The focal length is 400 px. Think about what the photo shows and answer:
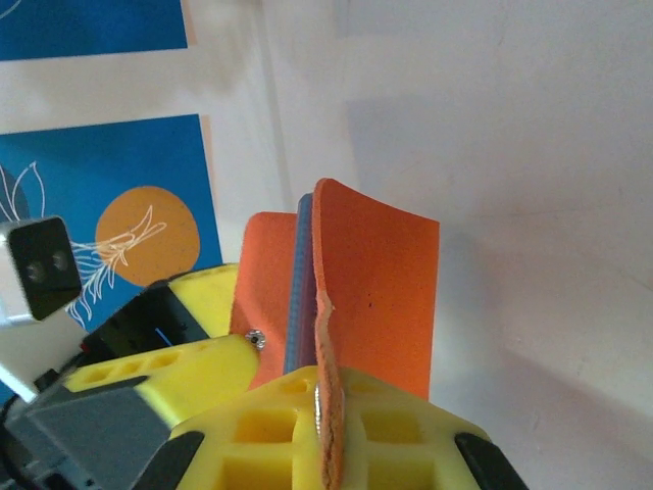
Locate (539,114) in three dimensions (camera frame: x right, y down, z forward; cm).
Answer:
(5.8, -3.5, 10.7)

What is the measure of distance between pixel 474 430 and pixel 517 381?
8.2 cm

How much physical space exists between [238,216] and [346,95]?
1.431 feet

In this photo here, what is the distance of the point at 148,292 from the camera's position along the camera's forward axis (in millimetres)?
242

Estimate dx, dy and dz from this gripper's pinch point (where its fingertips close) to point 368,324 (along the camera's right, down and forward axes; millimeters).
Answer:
(12, -9, 32)

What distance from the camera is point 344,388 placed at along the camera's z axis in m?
0.081

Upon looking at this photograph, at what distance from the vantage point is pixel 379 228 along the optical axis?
0.130m

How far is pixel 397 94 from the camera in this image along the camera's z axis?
0.194 meters

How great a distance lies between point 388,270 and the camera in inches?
5.18

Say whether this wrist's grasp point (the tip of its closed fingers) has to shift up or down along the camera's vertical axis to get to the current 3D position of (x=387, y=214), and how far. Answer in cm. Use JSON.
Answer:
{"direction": "up", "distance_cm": 4.4}

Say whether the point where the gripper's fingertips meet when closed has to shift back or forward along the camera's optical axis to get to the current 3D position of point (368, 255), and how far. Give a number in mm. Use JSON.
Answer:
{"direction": "forward", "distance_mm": 32}

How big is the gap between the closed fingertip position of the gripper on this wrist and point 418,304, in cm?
5.8

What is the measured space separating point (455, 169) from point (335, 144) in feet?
0.618

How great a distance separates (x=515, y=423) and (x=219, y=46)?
0.703m

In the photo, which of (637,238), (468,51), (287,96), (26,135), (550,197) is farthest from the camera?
(26,135)

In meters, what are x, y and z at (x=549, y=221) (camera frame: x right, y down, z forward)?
(0.062, -0.007, 0.110)

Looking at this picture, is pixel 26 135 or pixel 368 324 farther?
pixel 26 135

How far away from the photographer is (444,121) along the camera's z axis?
0.155m

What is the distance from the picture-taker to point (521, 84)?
0.111m

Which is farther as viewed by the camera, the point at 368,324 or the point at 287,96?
the point at 287,96

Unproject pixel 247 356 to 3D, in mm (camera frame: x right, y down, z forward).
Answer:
(-28, 41, 146)

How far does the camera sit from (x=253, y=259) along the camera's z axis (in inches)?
6.28

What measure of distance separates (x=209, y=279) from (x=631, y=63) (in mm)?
216

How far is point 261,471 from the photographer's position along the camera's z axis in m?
0.060

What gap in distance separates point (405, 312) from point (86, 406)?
0.106m

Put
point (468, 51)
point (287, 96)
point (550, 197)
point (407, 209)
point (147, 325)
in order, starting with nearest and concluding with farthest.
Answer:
point (550, 197) < point (468, 51) < point (407, 209) < point (147, 325) < point (287, 96)

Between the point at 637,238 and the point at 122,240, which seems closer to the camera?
the point at 637,238
